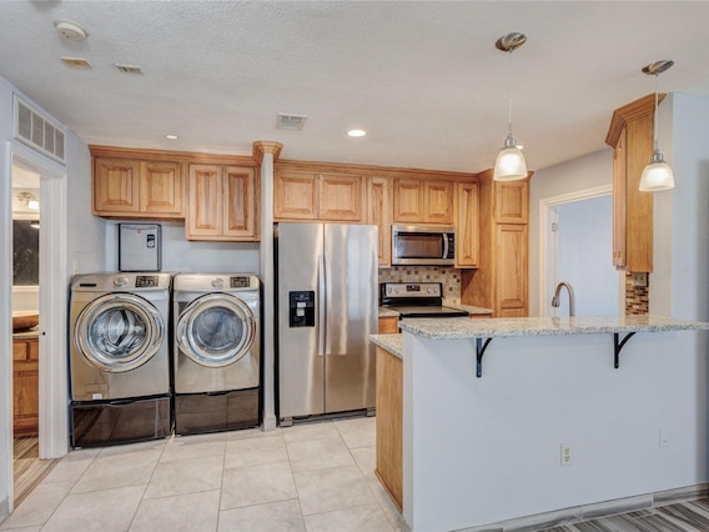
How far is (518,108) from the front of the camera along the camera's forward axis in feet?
8.51

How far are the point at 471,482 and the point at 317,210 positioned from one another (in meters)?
2.67

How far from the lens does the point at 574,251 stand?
17.6 ft

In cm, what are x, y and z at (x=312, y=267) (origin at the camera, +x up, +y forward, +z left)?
(-2, 348, 37)

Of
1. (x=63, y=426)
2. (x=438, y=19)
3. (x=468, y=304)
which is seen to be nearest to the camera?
(x=438, y=19)

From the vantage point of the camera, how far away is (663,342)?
2.29m

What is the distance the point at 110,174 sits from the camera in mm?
3418

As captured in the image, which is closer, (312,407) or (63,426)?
(63,426)

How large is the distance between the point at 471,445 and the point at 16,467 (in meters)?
2.98

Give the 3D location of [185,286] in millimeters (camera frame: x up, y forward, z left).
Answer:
(-163, 3127, 1340)

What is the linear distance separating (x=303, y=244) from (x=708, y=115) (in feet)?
9.27

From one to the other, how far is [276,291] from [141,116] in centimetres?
165

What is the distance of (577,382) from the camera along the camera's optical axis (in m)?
2.15

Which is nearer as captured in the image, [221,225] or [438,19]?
[438,19]

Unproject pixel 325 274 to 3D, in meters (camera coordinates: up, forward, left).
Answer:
(-0.07, 3.50, 0.26)

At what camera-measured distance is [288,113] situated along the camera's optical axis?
8.69 ft

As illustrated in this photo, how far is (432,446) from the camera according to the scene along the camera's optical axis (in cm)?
194

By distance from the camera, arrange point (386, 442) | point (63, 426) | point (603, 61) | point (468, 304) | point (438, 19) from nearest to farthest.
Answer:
point (438, 19), point (603, 61), point (386, 442), point (63, 426), point (468, 304)

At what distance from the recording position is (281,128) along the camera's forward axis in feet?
9.59

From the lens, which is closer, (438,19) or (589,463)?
(438,19)

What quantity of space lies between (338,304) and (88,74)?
237 centimetres

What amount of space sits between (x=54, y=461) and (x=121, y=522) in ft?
3.55

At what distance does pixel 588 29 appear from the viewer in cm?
174
